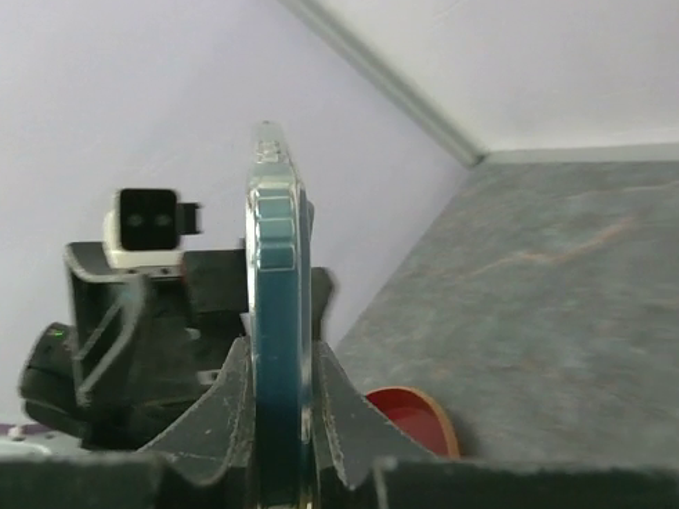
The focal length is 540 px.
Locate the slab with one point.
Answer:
(278,303)

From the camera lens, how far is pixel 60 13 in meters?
0.705

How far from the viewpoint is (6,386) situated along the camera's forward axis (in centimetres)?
75.1

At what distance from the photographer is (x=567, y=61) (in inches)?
20.42

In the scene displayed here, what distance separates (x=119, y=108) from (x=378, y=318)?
464 millimetres

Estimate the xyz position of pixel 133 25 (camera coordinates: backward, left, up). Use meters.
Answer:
(-0.730, 0.283, 0.314)

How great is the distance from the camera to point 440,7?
587 mm

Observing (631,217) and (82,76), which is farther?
(82,76)

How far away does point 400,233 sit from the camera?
0.864 m

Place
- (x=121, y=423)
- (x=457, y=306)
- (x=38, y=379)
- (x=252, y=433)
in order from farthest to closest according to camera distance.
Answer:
1. (x=457, y=306)
2. (x=121, y=423)
3. (x=38, y=379)
4. (x=252, y=433)

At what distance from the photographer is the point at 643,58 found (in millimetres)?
450

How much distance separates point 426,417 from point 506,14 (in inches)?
15.01

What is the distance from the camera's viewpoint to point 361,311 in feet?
2.754

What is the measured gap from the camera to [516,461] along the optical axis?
39.6 cm

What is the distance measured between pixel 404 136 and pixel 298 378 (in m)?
0.781

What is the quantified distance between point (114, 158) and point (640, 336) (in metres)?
0.672

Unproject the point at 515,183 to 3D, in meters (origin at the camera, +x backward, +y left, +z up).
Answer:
(-0.677, -0.212, 0.086)

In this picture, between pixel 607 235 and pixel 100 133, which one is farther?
pixel 100 133
